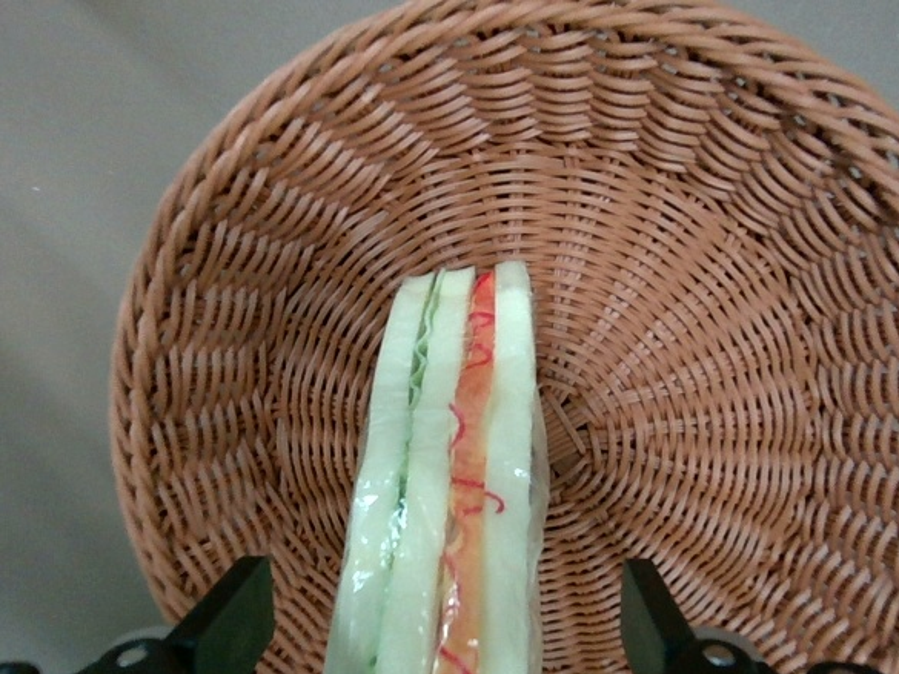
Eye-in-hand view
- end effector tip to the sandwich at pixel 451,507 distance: 1.8 cm
